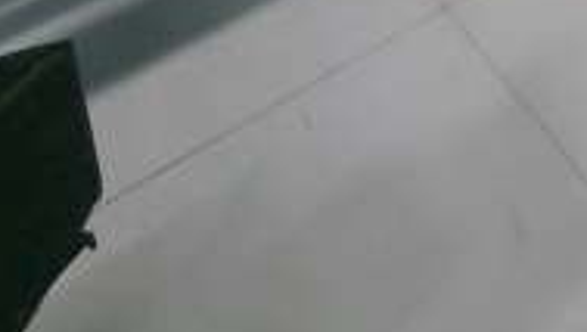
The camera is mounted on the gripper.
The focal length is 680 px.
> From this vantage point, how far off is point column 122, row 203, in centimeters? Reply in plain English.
Point column 122, row 203 sits 13.1 centimeters from the camera.
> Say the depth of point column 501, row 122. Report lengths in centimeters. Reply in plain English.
Relative to the camera, point column 501, row 122 sits at a depth of 13.9 centimeters.
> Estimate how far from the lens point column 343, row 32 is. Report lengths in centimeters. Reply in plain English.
The z-distance from the camera to point column 343, row 32 is 14.5 centimeters.
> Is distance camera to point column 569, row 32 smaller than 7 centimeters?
No
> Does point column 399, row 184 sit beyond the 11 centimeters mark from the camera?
Yes
